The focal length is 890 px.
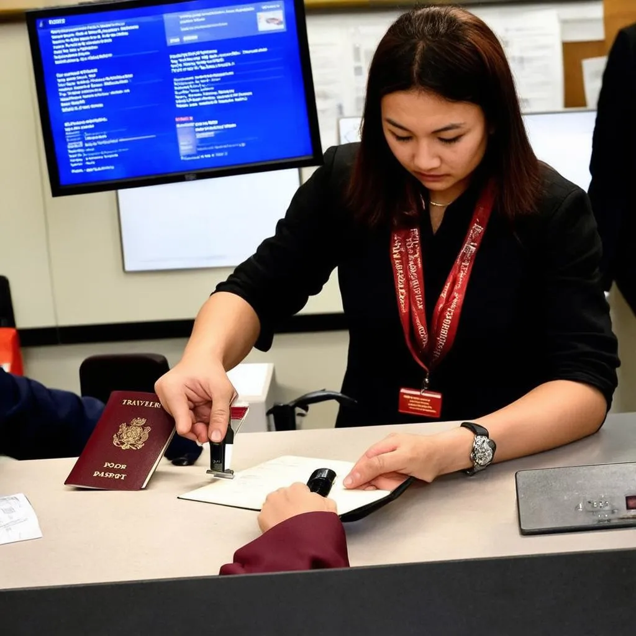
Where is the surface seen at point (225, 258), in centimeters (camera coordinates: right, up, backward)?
(-35, 23, -337)

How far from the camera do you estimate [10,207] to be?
132 inches

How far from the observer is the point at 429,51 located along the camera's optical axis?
55.9 inches

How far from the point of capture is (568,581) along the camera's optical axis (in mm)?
635

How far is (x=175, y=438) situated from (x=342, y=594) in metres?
0.90

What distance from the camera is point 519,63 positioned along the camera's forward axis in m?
3.24

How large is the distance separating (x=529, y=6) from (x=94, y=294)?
6.34 feet

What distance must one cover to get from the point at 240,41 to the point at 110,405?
1.30m

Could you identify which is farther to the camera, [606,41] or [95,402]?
[606,41]

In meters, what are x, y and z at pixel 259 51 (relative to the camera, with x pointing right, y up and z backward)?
(-0.15, 0.70, -2.34)

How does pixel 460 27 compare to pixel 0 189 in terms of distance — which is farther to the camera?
pixel 0 189

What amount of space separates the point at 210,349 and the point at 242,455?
0.19 meters

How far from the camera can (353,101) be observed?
3.28 meters

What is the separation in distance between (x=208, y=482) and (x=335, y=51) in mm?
2268

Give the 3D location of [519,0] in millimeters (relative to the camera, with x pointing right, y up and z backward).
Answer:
(725, 1140, -3195)

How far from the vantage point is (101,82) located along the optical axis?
244 centimetres

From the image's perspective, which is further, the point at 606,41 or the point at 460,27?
the point at 606,41

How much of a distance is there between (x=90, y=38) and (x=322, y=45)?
1075 mm

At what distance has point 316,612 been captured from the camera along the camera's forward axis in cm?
63

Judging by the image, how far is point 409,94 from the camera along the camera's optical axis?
56.4 inches

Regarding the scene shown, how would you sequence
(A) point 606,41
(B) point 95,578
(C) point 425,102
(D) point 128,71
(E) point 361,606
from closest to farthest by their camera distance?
(E) point 361,606 → (B) point 95,578 → (C) point 425,102 → (D) point 128,71 → (A) point 606,41

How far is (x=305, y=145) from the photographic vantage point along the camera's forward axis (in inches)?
92.7

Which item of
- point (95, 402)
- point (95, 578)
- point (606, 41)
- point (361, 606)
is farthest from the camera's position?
point (606, 41)
